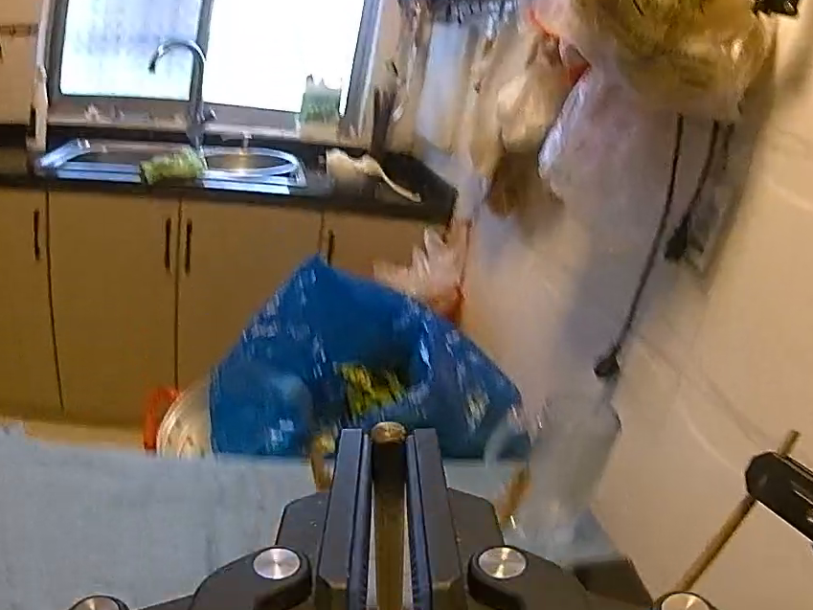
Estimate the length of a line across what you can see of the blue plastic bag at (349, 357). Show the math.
Physical span ≈ 39.8 cm
Edges: (227, 356), (489, 359)
Apparent span = √((489 − 227)² + (359 − 356)²) = 262 px
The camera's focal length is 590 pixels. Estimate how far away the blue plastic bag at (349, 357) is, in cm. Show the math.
Depth = focal length × physical span / apparent span = 590 × 39.8 / 262 = 89.6 cm
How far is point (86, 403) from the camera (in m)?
1.57
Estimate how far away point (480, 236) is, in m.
1.36
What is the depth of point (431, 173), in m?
1.78
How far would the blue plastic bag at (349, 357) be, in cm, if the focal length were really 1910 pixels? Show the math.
Depth = focal length × physical span / apparent span = 1910 × 39.8 / 262 = 290.1 cm
